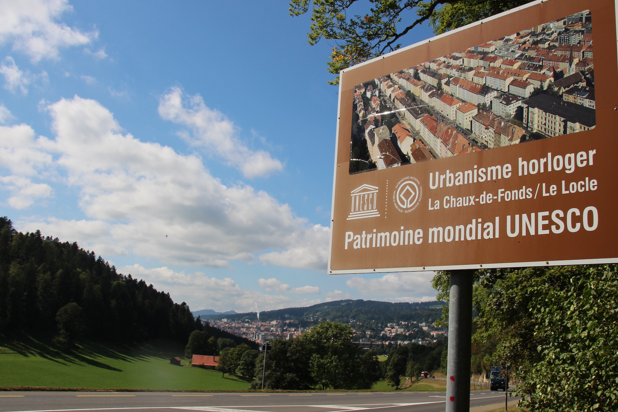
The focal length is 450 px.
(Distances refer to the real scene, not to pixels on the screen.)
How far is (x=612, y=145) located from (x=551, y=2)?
1.27 m

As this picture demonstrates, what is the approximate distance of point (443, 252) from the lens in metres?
3.27

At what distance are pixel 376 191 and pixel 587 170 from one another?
5.33 feet

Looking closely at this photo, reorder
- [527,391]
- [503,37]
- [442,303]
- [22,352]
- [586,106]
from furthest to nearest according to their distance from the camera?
1. [22,352]
2. [442,303]
3. [527,391]
4. [503,37]
5. [586,106]

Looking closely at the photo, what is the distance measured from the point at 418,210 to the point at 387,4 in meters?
8.83

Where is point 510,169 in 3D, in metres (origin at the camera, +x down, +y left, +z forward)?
(-0.25, -1.38, 3.06)

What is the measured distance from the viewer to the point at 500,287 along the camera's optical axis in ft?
34.4

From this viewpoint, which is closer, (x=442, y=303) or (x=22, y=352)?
(x=442, y=303)

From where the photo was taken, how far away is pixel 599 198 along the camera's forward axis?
2616 millimetres

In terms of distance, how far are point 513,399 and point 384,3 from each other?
28438 mm

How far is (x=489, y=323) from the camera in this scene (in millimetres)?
13024

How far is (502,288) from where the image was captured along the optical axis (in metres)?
9.83

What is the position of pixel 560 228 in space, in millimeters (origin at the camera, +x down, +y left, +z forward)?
(141, -1556, 2744)

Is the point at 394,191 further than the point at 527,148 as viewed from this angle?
Yes

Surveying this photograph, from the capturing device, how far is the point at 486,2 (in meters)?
10.7

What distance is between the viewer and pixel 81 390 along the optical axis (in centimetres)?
1771

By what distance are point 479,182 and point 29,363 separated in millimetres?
76564

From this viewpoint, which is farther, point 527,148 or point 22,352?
point 22,352

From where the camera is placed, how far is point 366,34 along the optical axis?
11.0 metres

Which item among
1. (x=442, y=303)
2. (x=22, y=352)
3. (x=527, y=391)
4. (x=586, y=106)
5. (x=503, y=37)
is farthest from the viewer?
(x=22, y=352)

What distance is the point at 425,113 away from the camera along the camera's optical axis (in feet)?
12.2

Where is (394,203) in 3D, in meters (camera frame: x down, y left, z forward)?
(-0.02, -0.70, 3.69)

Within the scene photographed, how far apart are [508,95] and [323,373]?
231 ft
